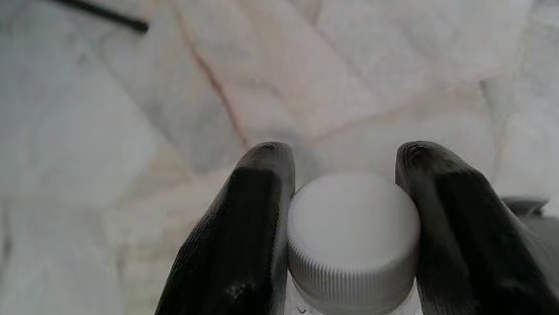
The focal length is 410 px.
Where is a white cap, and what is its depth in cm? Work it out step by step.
Position in the image: (353, 238)
Opposite edges: (289, 247), (417, 247)
Size in pixels = 417 - 289 = 128 px
True size ≈ 2.4 cm
Distance from the camera = focal length * true size / size in pixels = 410 * 2.4 / 128 = 7.7 cm
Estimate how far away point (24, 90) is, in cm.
83.2
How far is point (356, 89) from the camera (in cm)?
65.3
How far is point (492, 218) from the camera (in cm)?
6.5
